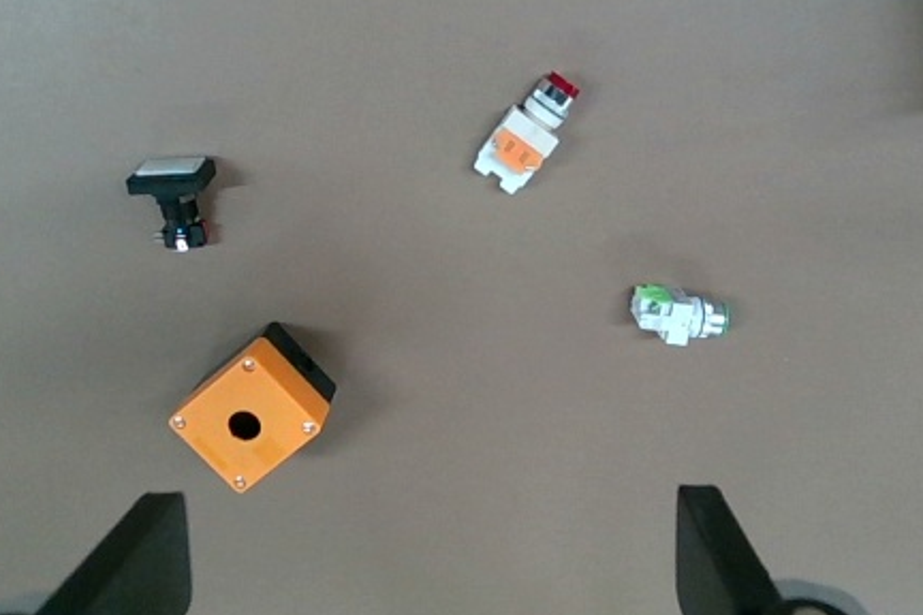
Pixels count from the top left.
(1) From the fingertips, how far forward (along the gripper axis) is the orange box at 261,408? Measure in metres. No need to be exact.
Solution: 0.37 m forward.
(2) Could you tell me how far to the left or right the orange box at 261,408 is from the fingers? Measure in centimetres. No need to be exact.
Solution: Looks like 14 cm left.
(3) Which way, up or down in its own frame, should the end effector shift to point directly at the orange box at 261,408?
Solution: Move down.
